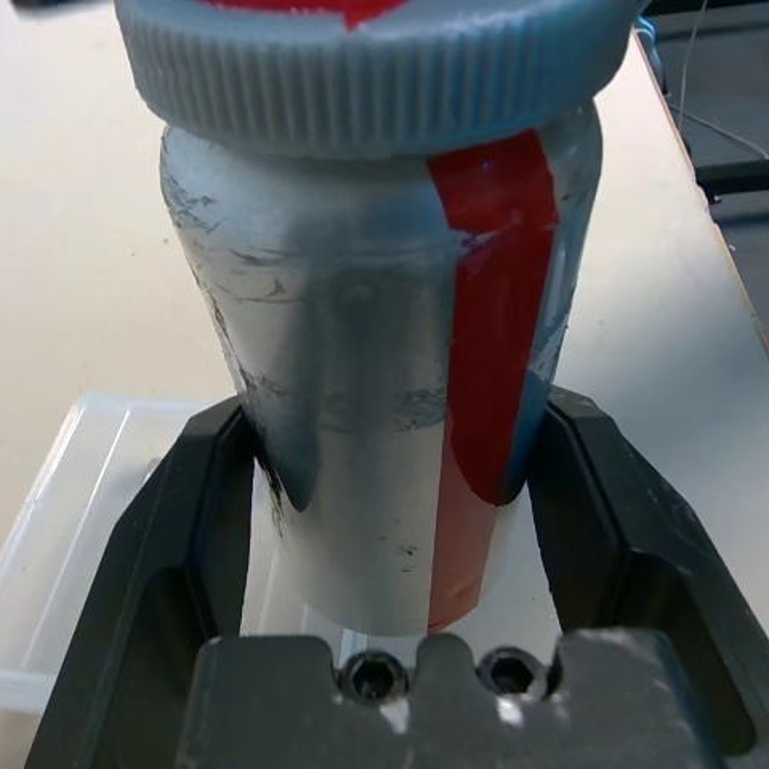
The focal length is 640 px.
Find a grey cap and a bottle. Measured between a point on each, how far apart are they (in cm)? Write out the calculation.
Grey cap: pixel (430, 76), depth: about 5.7 cm
Bottle: pixel (380, 164), depth: about 6.6 cm
Offset across the image: about 0.6 cm
Depth offset = 6.6 - 5.7 = 0.9 cm
Total distance = sqrt(offset across the image^2 + depth offset^2) = sqrt(0.6^2 + 0.9^2) = 1.1 cm
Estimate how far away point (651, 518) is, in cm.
8.8
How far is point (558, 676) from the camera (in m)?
0.065
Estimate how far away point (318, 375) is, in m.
0.085
